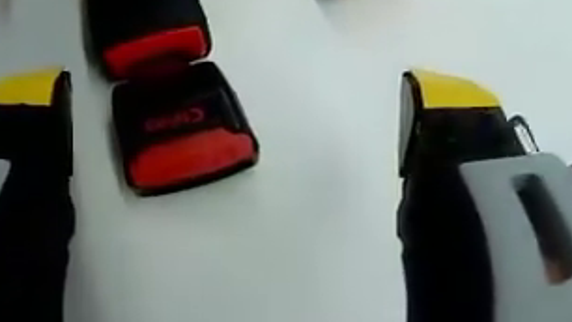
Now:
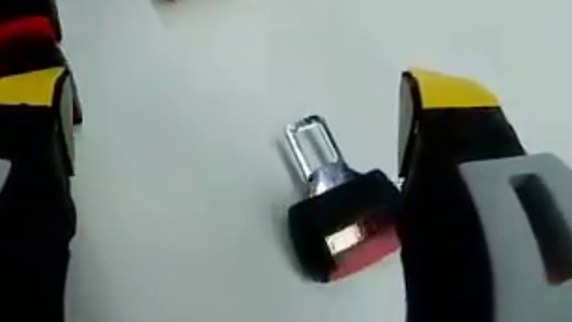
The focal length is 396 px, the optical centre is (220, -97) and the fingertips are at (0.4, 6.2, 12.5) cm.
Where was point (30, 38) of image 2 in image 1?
[184, 49]
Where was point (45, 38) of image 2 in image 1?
[198, 48]
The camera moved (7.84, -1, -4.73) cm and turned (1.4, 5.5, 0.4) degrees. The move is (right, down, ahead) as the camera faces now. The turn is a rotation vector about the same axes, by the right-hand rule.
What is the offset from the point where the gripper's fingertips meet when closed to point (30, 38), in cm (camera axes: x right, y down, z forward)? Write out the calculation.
In image 1: (184, 49)
Lens distortion: too large to triangulate
Depth ≈ 20.1 cm
Right of the camera ≈ -11.0 cm
Down from the camera ≈ 7.9 cm
From the fingertips = (right, down, depth) − fingertips = (-11.0, 7.9, 20.1) − (0.4, 6.2, 12.5) = (-11.4, 1.7, 7.6) cm
Between the fingers? no
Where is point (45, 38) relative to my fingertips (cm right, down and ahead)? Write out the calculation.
In image 1: (198, 48)
Lens distortion: too large to triangulate
Depth ≈ 20.5 cm
Right of the camera ≈ -10.2 cm
Down from the camera ≈ 7.9 cm
From the fingertips = (right, down, depth) − fingertips = (-10.2, 7.9, 20.5) − (0.4, 6.2, 12.5) = (-10.6, 1.7, 8.0) cm
Between the fingers? no
